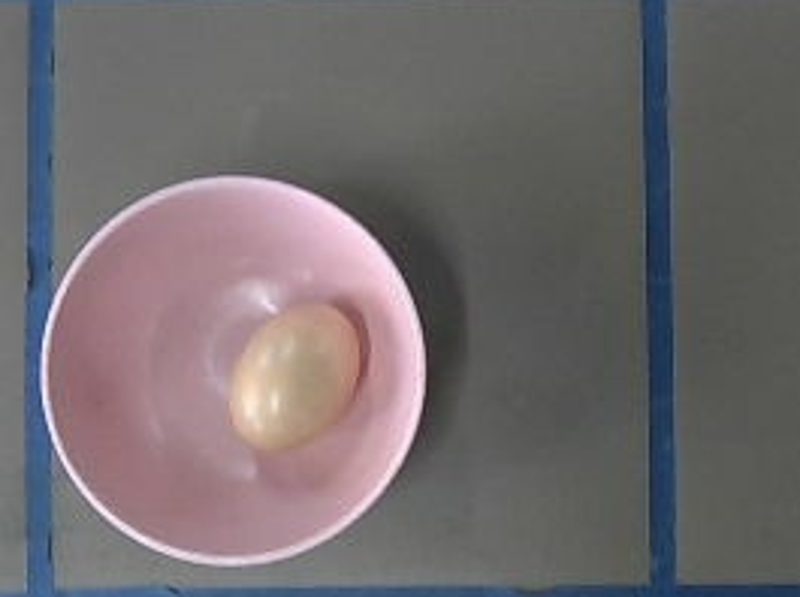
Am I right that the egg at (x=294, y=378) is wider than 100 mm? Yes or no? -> No
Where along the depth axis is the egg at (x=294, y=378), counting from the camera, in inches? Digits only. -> 18.7
